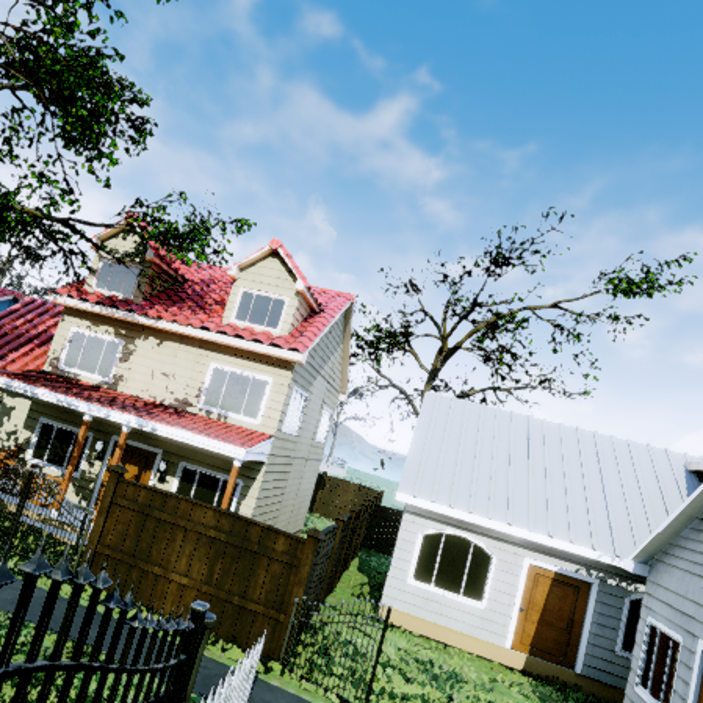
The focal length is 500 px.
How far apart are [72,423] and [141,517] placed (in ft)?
21.8

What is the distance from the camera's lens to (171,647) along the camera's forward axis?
3894 mm

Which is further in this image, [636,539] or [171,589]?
[636,539]

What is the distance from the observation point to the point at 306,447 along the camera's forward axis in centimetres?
1801

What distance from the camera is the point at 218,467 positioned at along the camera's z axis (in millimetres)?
13863

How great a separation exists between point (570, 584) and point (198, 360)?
1161 cm

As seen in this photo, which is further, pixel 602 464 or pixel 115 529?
pixel 602 464

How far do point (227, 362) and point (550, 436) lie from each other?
10035mm

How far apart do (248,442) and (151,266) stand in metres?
6.98

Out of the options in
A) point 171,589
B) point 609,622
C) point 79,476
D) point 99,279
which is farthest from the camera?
point 99,279

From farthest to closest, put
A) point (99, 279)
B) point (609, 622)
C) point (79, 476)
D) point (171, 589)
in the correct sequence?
point (99, 279)
point (79, 476)
point (609, 622)
point (171, 589)

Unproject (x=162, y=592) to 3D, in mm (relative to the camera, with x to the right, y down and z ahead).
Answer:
(-3770, 4788, 9425)

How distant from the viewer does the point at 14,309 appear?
63.8 feet

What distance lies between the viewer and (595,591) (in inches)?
488

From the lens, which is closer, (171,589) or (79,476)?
(171,589)

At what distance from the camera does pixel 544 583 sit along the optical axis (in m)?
12.7

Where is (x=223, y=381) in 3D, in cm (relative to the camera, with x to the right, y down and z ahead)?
(-382, 90, 1449)

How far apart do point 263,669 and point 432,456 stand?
7.50 metres

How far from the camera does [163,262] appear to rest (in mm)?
15942

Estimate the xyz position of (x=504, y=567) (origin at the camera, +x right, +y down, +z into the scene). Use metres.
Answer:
(3.84, 5.50, 12.77)

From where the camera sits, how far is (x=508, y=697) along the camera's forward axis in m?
10.5

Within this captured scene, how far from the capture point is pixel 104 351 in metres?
15.2

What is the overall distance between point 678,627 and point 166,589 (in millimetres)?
9338
